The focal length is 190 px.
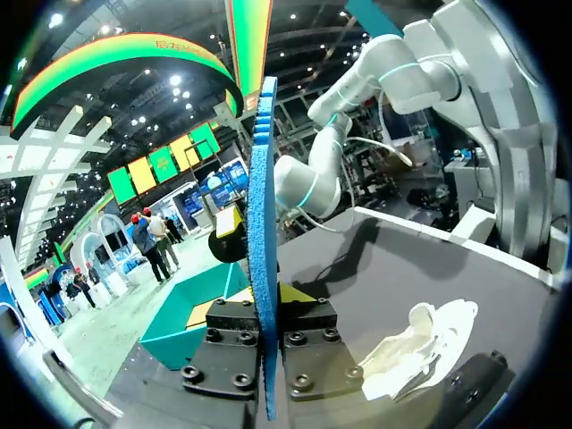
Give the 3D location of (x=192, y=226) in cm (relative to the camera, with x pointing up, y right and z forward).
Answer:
(-41.3, -293.7, 587.9)

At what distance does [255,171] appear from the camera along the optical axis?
0.210 ft

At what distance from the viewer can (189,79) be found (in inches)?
149.57

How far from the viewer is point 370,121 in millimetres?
2391

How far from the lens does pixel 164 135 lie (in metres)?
5.284

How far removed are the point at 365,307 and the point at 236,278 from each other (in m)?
0.406

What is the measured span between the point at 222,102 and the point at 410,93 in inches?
266.67

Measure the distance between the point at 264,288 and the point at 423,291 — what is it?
439 millimetres

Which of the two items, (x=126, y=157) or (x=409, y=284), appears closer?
(x=409, y=284)

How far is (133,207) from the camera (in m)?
5.129

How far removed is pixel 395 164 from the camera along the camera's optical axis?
288.1 cm

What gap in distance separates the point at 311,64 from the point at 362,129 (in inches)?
171.87

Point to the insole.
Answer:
(264, 224)

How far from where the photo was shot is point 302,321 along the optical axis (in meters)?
0.067

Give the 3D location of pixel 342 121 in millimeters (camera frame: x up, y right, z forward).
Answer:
(326, 221, 587)

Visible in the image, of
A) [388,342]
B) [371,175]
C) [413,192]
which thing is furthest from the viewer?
[371,175]

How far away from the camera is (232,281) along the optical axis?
541 millimetres

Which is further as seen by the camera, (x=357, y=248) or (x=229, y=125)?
(x=229, y=125)
